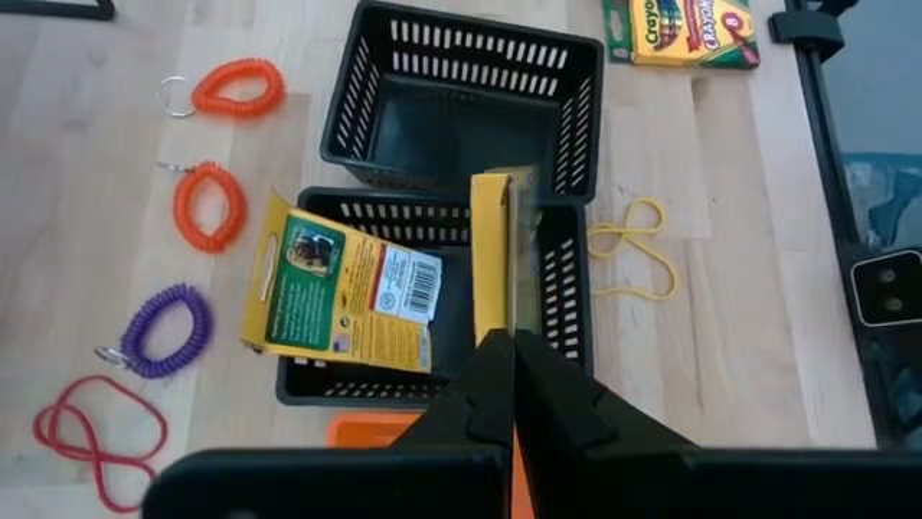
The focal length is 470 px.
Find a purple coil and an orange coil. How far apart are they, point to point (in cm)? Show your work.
Purple coil: at (177, 294), depth ≈ 27.7 cm
Orange coil: at (212, 242), depth ≈ 28.6 cm
Difference across the image ≈ 3.5 cm
Depth difference = 28.6 − 27.7 = 0.9 cm
Straight-line distance = √(difference across the image² + depth difference²) = √(3.5² + 0.9²) = 3.6 cm
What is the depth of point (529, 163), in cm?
32.7
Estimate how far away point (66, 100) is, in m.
0.309
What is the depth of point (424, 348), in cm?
26.9
